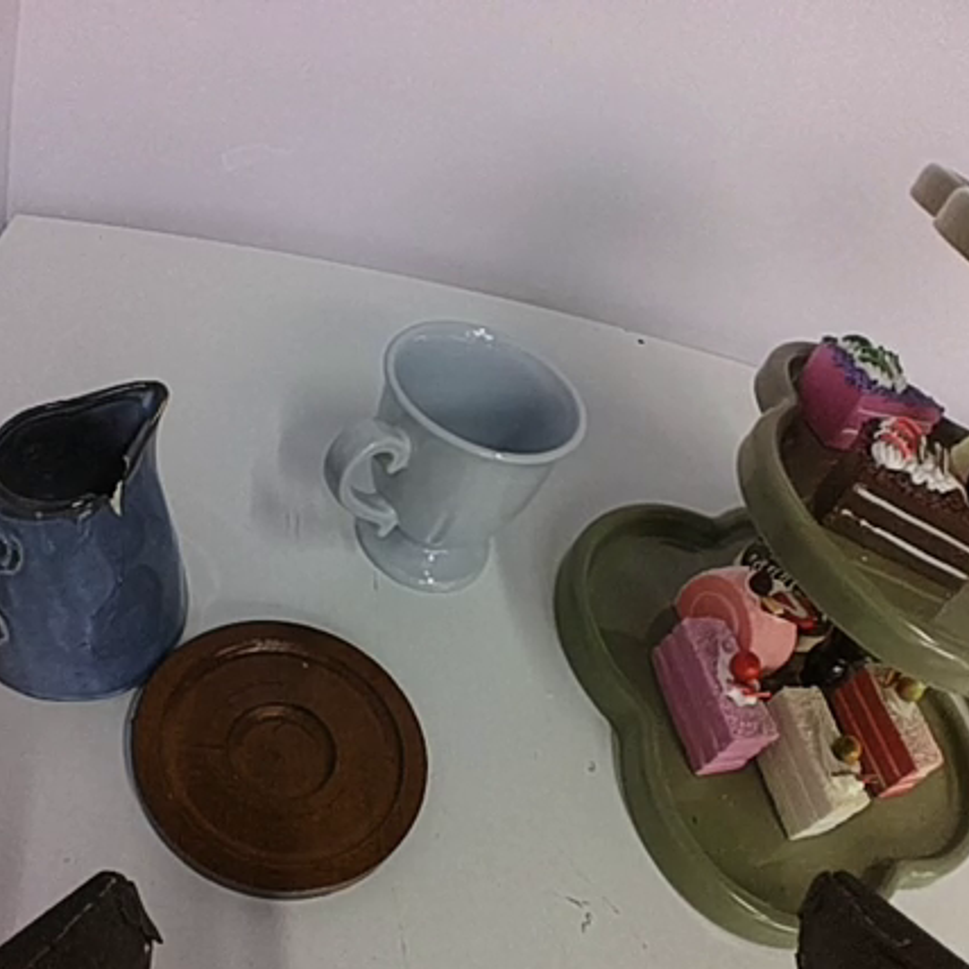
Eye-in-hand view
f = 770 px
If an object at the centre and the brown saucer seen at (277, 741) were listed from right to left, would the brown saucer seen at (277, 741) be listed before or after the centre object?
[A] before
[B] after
B

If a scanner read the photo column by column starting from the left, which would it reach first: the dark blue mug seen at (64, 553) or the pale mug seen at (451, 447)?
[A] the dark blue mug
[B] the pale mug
A

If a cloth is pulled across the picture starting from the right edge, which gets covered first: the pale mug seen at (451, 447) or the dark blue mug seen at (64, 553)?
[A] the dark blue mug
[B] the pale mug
B

